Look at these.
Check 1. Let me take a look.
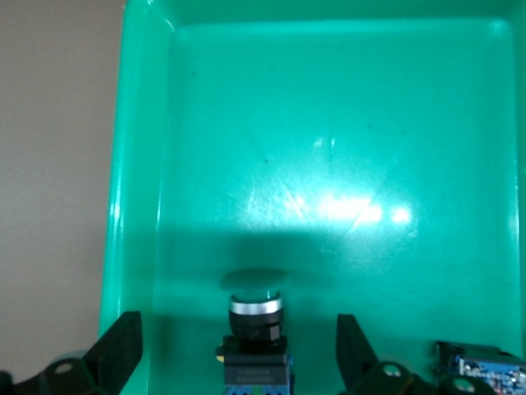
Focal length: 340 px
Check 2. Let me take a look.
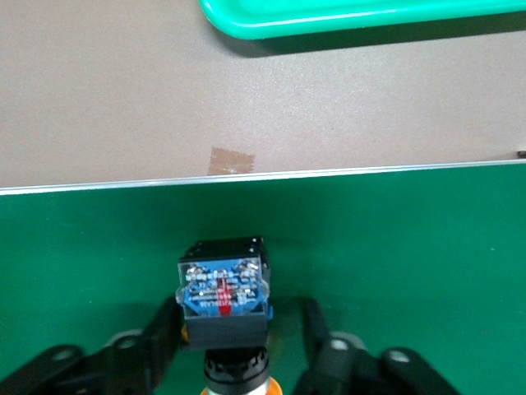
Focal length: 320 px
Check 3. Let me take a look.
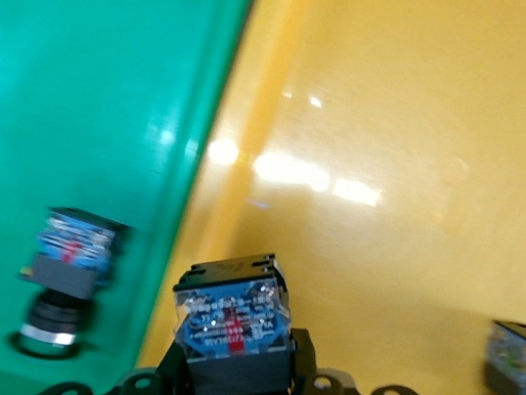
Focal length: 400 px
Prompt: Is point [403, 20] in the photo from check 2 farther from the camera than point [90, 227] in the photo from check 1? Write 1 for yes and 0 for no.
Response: 0

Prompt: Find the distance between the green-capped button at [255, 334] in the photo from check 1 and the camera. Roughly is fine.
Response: ~17 centimeters

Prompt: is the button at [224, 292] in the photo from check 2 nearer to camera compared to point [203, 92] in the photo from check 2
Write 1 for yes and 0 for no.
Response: 1

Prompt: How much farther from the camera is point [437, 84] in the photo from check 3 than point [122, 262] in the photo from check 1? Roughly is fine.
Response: 4 centimeters

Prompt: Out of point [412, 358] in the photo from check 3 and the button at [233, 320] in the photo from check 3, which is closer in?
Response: the button at [233, 320] in the photo from check 3

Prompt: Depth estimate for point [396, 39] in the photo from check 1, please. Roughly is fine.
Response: ~21 centimeters

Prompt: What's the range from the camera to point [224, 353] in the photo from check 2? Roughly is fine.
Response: ~13 centimeters

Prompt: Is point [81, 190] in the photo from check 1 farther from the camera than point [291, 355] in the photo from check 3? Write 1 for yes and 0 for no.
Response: 1

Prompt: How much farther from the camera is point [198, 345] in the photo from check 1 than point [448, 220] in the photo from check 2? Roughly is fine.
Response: 6 centimeters

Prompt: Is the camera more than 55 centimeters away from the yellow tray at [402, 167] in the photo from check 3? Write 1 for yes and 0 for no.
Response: 0

